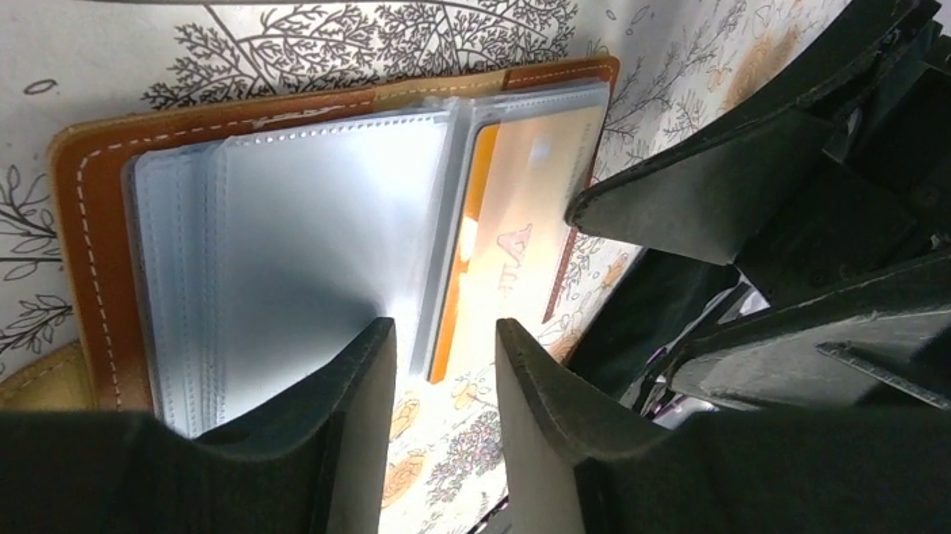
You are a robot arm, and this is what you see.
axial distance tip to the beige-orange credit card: 3.9 centimeters
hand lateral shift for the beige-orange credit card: 2.3 centimeters to the right
